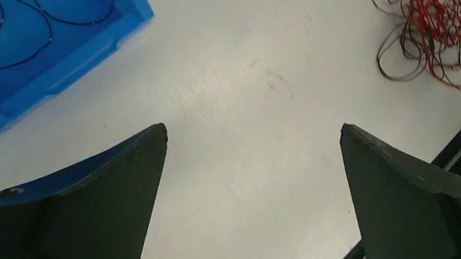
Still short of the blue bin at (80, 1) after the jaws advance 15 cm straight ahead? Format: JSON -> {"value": true}
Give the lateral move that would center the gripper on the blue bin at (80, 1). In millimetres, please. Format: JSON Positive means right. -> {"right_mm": -170}
